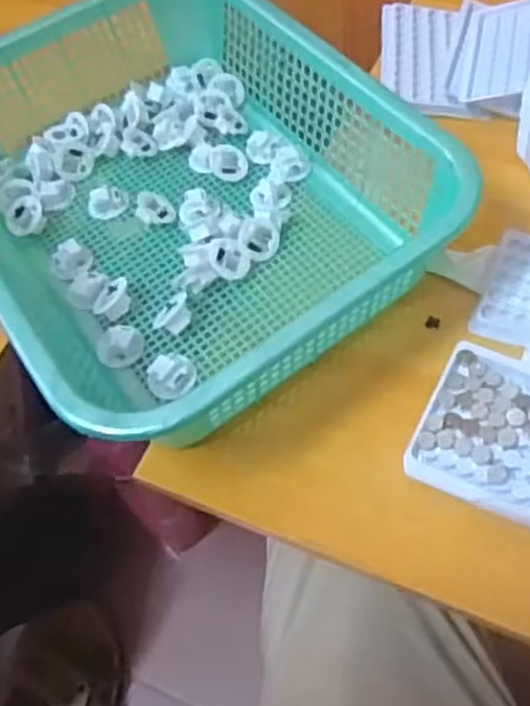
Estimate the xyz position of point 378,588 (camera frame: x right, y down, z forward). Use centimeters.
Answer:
(7.6, 15.3, 51.8)

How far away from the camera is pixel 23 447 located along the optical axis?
3.176 feet

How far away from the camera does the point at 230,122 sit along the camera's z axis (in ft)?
2.144

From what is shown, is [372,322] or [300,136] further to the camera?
[300,136]

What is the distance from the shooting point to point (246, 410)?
52.6 cm

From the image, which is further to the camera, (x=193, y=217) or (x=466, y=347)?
(x=193, y=217)

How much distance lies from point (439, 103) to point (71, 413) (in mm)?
411

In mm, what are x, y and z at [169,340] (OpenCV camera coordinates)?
(-67, -10, 553)

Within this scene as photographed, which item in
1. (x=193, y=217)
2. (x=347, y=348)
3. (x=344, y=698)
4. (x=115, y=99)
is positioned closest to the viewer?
(x=344, y=698)

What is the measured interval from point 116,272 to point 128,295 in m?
0.030

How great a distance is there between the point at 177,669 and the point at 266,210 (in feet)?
2.042

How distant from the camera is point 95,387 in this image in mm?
533

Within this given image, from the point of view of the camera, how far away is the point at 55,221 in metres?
0.634

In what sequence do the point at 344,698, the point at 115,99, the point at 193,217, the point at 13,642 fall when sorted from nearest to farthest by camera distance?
the point at 344,698 → the point at 193,217 → the point at 115,99 → the point at 13,642

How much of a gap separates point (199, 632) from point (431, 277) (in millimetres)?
626

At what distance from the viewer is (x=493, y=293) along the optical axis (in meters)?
0.537

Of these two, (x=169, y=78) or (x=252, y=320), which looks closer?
(x=252, y=320)

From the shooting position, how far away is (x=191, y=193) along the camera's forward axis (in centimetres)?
62.1

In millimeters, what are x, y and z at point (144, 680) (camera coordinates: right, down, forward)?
(-137, 378, 957)

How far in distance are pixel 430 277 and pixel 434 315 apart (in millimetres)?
31

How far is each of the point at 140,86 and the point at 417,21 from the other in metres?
0.266

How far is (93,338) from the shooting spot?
0.565 meters

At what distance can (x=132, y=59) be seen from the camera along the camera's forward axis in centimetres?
67.6
